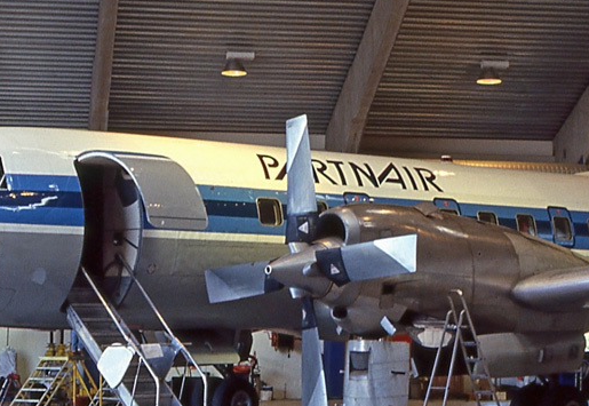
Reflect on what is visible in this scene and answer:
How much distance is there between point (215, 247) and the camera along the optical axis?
14810 mm

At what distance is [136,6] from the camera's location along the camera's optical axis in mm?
24098

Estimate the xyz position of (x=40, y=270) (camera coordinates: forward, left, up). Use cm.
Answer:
(1360, 295, -78)

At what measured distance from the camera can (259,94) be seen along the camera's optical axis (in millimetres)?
26991

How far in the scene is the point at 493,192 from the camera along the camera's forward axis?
17023 mm

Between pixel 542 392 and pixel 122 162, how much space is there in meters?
5.89

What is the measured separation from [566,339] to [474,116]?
49.5ft

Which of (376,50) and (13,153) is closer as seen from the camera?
(13,153)

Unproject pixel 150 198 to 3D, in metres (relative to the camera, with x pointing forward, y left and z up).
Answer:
(13.87, 1.70, 0.05)

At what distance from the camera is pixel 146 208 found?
45.3 ft

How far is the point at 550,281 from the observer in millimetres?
12976

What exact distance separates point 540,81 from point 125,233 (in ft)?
50.7

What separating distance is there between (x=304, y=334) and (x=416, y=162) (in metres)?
4.25

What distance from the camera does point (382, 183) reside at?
53.3ft

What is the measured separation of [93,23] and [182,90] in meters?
3.05

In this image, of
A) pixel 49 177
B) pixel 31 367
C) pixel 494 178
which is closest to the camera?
pixel 49 177

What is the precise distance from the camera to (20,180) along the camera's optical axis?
13695mm

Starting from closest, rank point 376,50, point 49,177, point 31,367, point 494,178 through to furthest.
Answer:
point 49,177 → point 494,178 → point 376,50 → point 31,367

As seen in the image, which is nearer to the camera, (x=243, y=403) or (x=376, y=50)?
(x=243, y=403)

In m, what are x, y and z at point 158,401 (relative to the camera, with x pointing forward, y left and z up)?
(12.28, 1.44, -2.10)

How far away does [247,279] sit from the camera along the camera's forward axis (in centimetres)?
1464

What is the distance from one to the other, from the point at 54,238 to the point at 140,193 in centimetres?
113
